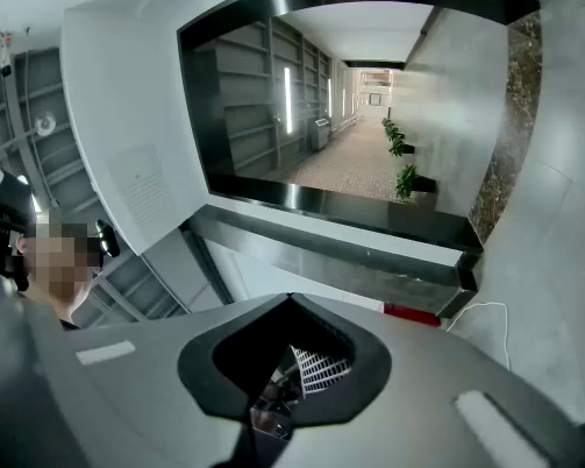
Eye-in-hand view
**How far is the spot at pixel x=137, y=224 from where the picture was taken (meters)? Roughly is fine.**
Roughly 1.26 m.

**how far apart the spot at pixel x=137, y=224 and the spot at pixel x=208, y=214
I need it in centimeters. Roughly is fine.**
Estimated: 71 cm.

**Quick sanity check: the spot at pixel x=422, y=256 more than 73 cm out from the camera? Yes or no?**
yes

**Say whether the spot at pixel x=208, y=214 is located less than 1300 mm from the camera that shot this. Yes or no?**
no

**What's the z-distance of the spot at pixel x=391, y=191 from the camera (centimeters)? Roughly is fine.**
268 cm from the camera.

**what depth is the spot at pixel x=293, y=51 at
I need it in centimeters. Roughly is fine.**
It's 268 cm away.

